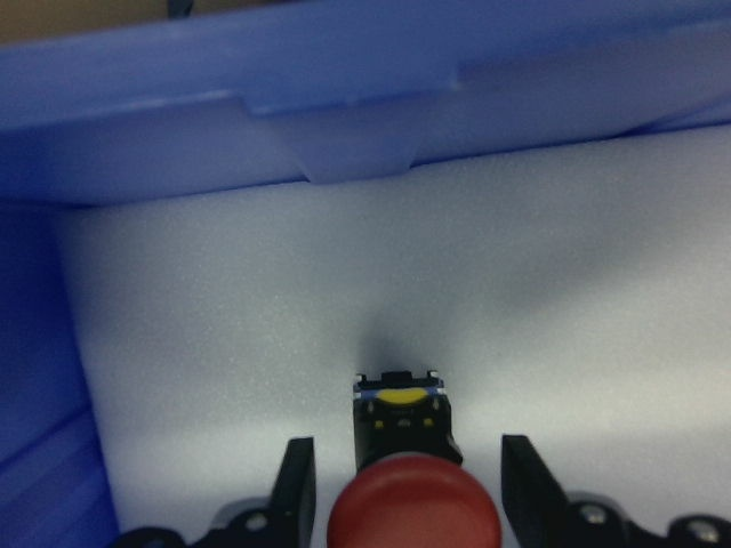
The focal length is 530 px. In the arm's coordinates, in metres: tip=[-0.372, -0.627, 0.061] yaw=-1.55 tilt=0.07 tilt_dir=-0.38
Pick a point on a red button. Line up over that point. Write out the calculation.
Red button: at (410, 507)
Going straight down, the gripper lands at: (406, 465)
Gap right in the image ≈ -0.003 m
Gap up in the image ≈ 0.010 m (as if seen from straight overhead; perspective puts the point's pixel below the landing spot)
Image right, in the arm's axes = (cos(yaw), sin(yaw)) = (cos(-1.55), sin(-1.55)) = (0.021, -1.000)
Image up, in the arm's axes = (-sin(yaw), cos(yaw)) = (1.000, 0.021)
Move = gap right · image right + gap up · image up = -0.003 · (0.021, -1.000) + 0.010 · (1.000, 0.021) = (0.010, 0.003) m
Goal = tip + move = (-0.372, -0.627) + (0.010, 0.003) = (-0.362, -0.624) m
Length of the move = √(0.010² + 0.003²) = 0.010 m
Lined up to begin with (within 0.02 m)? 0.010 < 0.02, so yes
